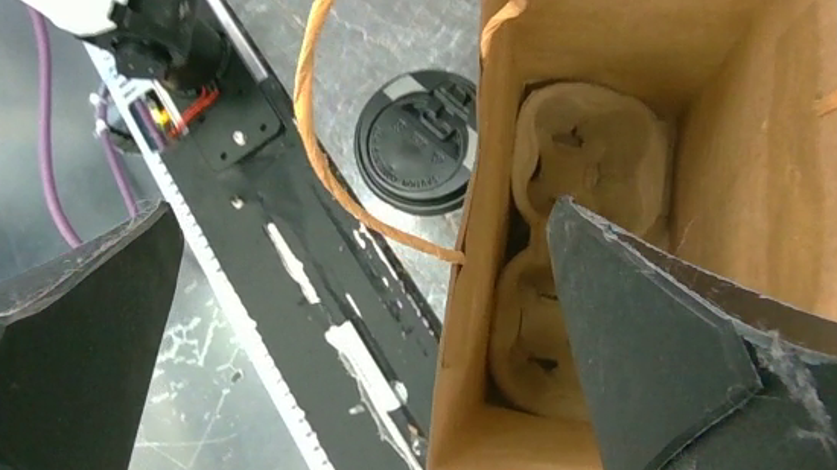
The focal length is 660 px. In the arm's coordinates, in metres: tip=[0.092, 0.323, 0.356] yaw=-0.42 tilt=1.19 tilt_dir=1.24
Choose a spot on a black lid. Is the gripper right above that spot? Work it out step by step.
Black lid: pixel (414, 131)
Going straight down, the gripper lands at: (480, 303)
Offset right in the image: about -0.025 m
Offset up in the image: about 0.093 m
Image right, in the arm's axes = (cos(yaw), sin(yaw)) = (cos(-0.42), sin(-0.42)) = (0.913, -0.408)
Image up, in the arm's axes = (-sin(yaw), cos(yaw)) = (0.408, 0.913)
Move = offset right * image right + offset up * image up = -0.025 * (0.913, -0.408) + 0.093 * (0.408, 0.913) = (0.015, 0.095) m
New position = tip + move = (0.092, 0.323) + (0.015, 0.095) = (0.107, 0.418) m
Distance to move = sqrt(0.015^2 + 0.095^2) = 0.096 m
Lined up (within 0.02 m)? 0.096 >= 0.02, so no
